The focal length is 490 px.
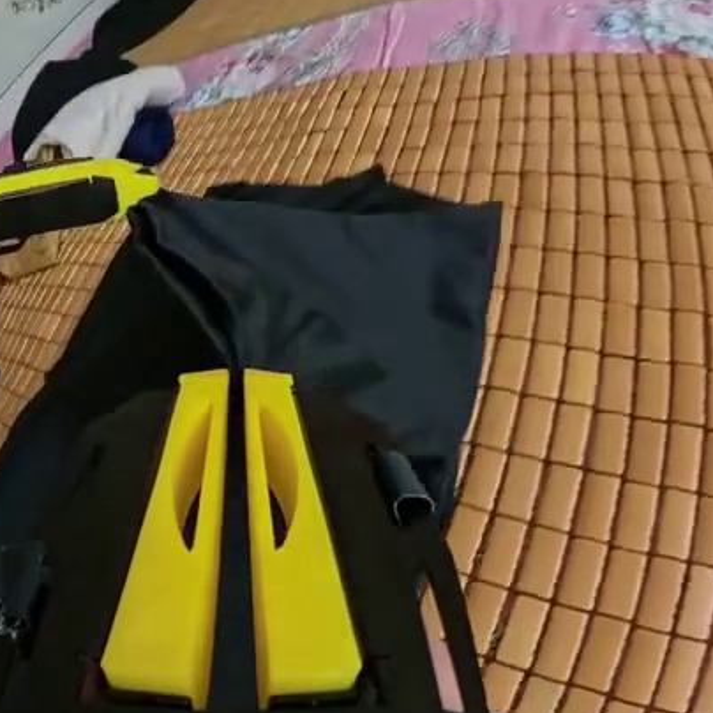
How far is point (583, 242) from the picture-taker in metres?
0.31

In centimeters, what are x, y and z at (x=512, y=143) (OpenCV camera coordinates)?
(12.8, -16.3, 36.7)

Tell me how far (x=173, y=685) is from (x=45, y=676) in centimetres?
1.7

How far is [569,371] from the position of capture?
0.27 metres

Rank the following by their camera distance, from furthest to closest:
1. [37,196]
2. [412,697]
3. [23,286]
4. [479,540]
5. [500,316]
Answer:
[23,286]
[500,316]
[479,540]
[37,196]
[412,697]

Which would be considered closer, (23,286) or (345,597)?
(345,597)

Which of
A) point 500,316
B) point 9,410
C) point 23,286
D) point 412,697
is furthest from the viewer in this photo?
point 23,286

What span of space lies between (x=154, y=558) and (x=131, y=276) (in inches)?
17.23

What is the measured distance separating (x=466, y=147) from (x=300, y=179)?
146mm

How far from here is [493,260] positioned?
31.0 cm

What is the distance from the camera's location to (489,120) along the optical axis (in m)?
0.39

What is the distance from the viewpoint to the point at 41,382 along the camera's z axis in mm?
421

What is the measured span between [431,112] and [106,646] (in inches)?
18.03

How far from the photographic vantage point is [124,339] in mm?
398

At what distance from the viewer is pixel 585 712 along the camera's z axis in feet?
0.60

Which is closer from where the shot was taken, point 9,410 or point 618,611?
point 618,611

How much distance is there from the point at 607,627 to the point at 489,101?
15.44 inches

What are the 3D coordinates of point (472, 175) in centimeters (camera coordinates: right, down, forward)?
(9.1, -13.4, 36.3)

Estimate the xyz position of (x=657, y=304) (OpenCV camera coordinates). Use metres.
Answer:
(0.180, -0.031, 0.272)

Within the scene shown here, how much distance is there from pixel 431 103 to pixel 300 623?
0.46m

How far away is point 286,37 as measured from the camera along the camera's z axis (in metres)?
0.61

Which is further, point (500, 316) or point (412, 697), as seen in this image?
point (500, 316)

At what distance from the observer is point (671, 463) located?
229 mm
